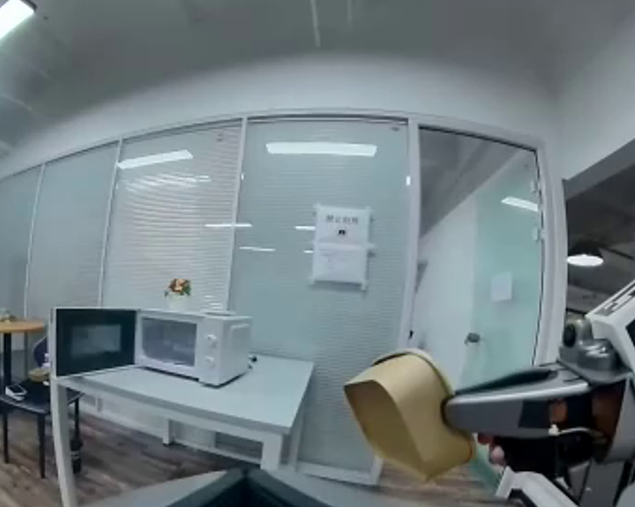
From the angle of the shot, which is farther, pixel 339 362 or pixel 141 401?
pixel 339 362

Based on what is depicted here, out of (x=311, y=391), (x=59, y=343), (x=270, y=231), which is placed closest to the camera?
(x=59, y=343)

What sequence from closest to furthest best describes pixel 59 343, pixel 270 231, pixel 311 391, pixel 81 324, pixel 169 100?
pixel 59 343 < pixel 81 324 < pixel 311 391 < pixel 270 231 < pixel 169 100

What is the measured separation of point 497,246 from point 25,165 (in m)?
4.276

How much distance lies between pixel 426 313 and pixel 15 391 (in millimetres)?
2543

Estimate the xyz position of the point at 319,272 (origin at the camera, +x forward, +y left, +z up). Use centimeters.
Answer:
(173.3, -1.3, -10.9)

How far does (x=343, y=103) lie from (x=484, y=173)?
1023mm

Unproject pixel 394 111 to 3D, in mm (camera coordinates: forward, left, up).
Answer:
(1944, -529, 959)

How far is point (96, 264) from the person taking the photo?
5.956 feet

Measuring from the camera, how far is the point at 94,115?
2.141 meters

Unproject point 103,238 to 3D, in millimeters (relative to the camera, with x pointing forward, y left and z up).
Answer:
(1859, 1633, 208)

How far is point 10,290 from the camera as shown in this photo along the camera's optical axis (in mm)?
1813

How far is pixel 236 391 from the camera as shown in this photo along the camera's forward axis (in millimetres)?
848

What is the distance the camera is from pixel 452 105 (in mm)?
1971

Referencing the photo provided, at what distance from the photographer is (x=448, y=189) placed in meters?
1.877

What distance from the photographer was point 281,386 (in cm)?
100.4

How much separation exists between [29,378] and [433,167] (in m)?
2.848

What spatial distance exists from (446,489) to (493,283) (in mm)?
1387

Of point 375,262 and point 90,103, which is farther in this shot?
point 90,103

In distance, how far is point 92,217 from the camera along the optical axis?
191.0 centimetres

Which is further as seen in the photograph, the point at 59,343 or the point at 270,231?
the point at 270,231

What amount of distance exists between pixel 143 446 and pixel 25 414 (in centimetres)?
114.3

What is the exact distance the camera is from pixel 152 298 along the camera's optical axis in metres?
1.732
